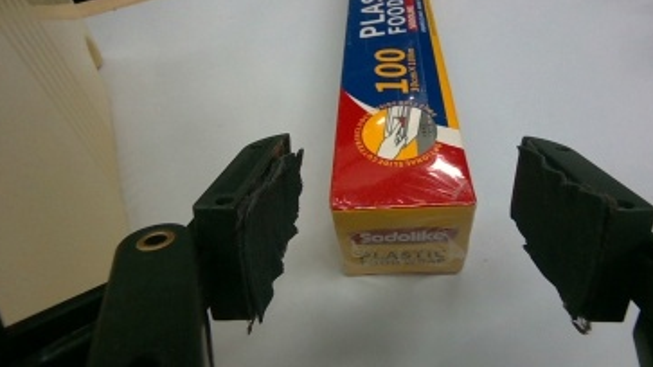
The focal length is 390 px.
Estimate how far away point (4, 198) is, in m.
0.104
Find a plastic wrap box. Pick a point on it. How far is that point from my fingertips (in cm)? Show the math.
Where the fingertips would meet: at (402, 177), depth ~ 11.4 cm
Plastic wrap box: at (402, 182), depth ~ 14.4 cm
Forward = object depth - fingertip depth = 14.4 - 11.4 = 3.0 cm
Right of the fingertips ~ 0.3 cm
Down from the fingertips ~ 0.4 cm
Distance = sqrt(forward**2 + right**2 + down**2) = sqrt(3.0**2 + 0.3**2 + 0.4**2) = 3.0 cm
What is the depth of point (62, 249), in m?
0.126
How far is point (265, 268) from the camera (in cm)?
8.2
